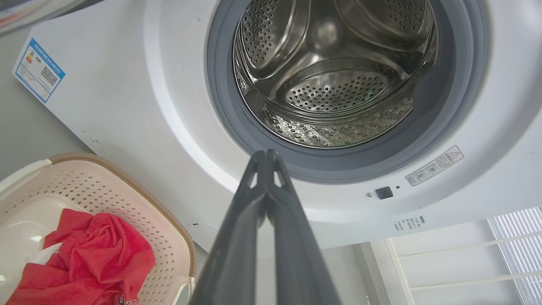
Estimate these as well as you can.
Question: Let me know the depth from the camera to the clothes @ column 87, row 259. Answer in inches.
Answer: About 12 in

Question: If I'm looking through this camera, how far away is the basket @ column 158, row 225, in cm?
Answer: About 43 cm

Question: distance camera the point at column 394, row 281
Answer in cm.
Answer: About 182 cm

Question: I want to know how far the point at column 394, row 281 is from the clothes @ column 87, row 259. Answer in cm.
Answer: About 211 cm

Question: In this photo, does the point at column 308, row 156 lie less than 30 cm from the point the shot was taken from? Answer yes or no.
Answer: No

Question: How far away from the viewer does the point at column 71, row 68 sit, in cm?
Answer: About 35 cm

